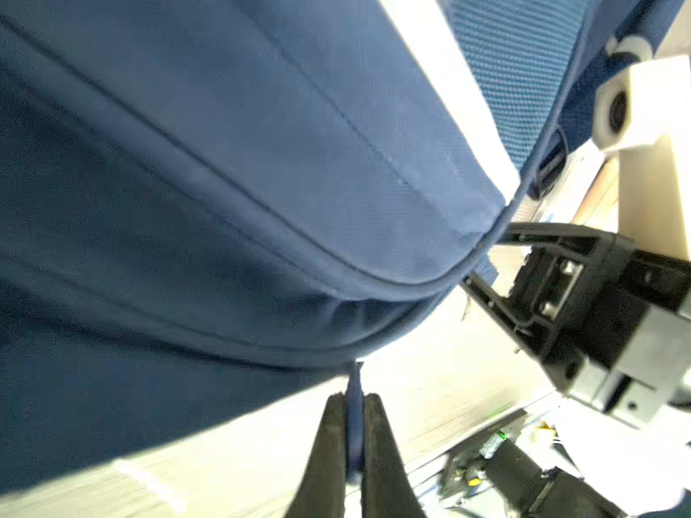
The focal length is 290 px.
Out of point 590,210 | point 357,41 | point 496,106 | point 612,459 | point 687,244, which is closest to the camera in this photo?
point 357,41

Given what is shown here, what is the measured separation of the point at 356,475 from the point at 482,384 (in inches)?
13.63

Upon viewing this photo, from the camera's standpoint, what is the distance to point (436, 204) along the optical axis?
0.290 ft

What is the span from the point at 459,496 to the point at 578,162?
1.413 ft

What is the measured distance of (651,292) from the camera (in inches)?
4.59

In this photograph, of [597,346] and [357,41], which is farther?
[597,346]

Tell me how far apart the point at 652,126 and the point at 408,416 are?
0.267 meters

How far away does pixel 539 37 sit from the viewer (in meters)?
0.087

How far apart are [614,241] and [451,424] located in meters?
0.295

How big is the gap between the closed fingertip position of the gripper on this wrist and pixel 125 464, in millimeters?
130

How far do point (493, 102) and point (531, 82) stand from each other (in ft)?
0.059

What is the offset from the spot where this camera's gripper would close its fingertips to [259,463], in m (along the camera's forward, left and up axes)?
(0.104, 0.058, -0.081)

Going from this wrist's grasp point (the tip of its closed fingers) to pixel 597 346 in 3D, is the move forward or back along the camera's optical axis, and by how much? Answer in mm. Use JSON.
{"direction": "forward", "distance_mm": 28}

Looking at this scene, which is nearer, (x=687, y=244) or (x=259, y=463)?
(x=687, y=244)

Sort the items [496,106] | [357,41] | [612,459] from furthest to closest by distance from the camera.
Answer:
[612,459] > [496,106] > [357,41]

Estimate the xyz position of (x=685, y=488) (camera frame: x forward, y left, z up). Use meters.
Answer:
(0.483, -0.560, -0.355)

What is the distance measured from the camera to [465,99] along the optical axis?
7.7 centimetres

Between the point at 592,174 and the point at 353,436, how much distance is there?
0.408 metres

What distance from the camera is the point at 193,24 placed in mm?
49

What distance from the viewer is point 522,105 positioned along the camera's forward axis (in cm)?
9.7

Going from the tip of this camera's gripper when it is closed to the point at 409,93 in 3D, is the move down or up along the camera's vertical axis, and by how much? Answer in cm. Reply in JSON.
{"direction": "up", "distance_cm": 8.4}

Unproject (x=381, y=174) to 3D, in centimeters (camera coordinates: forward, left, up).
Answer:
(7.3, -0.9, 2.0)

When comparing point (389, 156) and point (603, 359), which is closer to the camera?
point (389, 156)

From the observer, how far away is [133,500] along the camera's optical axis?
0.157m

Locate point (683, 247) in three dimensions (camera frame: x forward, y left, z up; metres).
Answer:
(0.115, -0.136, 0.004)

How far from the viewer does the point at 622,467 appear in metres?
0.544

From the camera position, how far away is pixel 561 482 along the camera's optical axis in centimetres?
34.2
